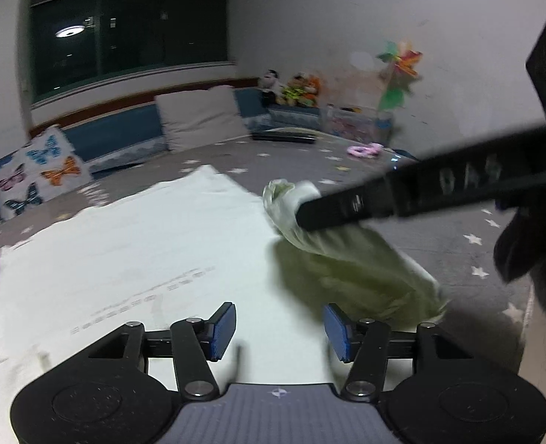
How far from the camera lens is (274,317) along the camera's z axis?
20.0cm

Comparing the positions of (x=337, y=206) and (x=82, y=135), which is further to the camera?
(x=82, y=135)

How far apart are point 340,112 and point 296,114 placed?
0.447 m

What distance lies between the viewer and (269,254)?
0.270 meters

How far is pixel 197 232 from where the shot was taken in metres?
0.309

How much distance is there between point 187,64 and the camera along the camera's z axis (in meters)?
2.358

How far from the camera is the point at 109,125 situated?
151.3 centimetres

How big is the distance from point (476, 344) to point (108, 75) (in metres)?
2.884

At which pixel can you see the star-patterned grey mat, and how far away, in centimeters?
(465, 237), 28.6 centimeters

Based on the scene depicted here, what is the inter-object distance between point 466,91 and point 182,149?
1769 millimetres

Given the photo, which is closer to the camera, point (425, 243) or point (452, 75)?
point (425, 243)

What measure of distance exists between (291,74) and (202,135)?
95.7 centimetres

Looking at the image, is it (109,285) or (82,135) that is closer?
(109,285)

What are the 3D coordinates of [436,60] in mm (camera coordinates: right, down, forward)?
(908, -934, 1148)

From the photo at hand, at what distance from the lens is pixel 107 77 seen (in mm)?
1955

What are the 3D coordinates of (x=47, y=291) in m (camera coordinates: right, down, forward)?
(-0.249, 0.070, 0.217)

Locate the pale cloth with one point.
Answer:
[137,248]

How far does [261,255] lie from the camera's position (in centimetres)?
26.9

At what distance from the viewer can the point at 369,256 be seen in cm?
14.9
